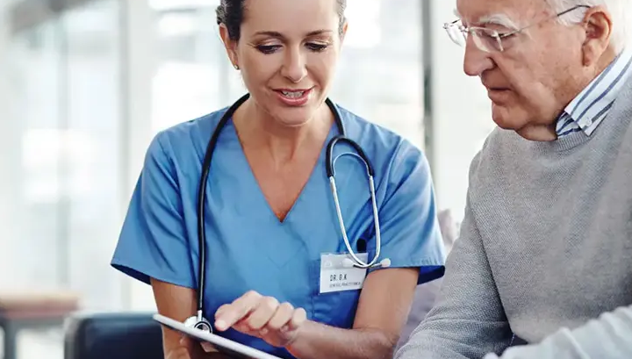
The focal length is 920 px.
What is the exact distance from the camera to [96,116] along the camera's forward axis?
4.17 meters

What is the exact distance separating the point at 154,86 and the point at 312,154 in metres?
2.37

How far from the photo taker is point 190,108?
3872mm

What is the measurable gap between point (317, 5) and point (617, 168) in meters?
0.63

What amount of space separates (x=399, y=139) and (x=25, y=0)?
341 cm

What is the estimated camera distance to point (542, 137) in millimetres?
1229

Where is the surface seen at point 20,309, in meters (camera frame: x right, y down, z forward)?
(-1.29, 0.57, 4.04)

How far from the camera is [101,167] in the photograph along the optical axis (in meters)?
4.17

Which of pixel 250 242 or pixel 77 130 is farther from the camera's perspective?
pixel 77 130

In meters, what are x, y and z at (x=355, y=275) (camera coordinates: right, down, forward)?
(0.07, 0.17, 1.62)

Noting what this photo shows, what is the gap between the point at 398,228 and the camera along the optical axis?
163 centimetres

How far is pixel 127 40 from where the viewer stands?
3.95 m

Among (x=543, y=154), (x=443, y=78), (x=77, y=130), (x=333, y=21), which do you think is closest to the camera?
(x=543, y=154)

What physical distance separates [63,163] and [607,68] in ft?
11.5

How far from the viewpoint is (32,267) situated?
15.0 feet

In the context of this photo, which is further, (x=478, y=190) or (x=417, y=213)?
(x=417, y=213)

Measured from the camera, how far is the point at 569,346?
0.94 m

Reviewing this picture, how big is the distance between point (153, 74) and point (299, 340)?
261 cm

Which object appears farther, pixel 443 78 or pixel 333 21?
pixel 443 78

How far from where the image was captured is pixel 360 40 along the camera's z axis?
11.2ft

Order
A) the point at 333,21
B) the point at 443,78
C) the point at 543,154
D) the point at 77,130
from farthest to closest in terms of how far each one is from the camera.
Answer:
1. the point at 77,130
2. the point at 443,78
3. the point at 333,21
4. the point at 543,154

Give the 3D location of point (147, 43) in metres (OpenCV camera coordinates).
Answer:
(-0.72, -0.58, 3.95)

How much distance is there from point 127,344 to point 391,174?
76 centimetres
